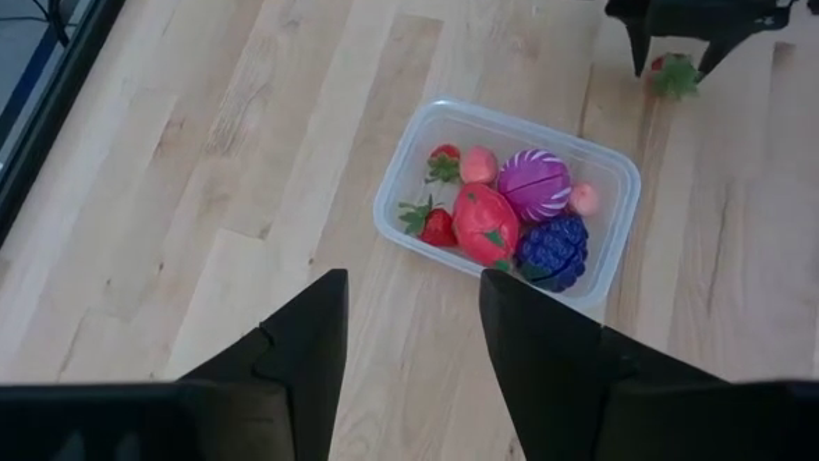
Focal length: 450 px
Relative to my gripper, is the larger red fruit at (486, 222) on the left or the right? right
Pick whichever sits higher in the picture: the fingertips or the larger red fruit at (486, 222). the larger red fruit at (486, 222)
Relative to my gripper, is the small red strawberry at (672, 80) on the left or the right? right
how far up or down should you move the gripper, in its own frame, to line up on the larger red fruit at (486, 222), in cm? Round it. 6 cm down
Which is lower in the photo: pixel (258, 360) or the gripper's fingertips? pixel (258, 360)
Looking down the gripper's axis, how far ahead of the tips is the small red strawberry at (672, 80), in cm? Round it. approximately 31 cm
